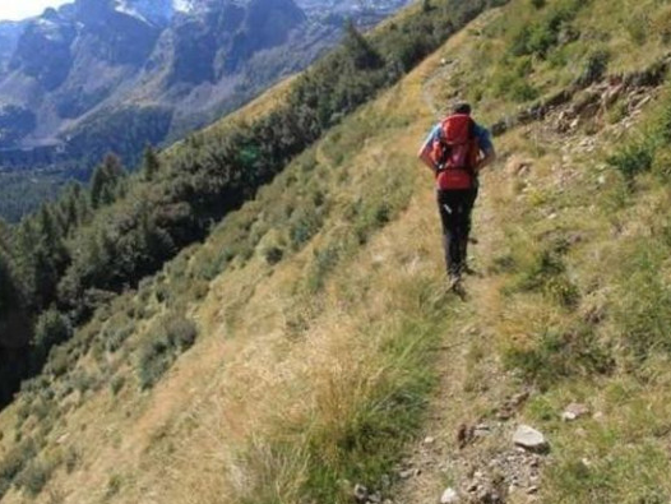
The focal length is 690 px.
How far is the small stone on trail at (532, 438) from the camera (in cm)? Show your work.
Endpoints: (513, 432), (549, 446)
Physical size ≈ 30.9 cm
Size in the image = sqrt((549 - 513)^2 + (446 - 432)^2) = 39 px
Depth = focal length * physical size / size in the image = 690 * 30.9 / 39 = 546.7 cm
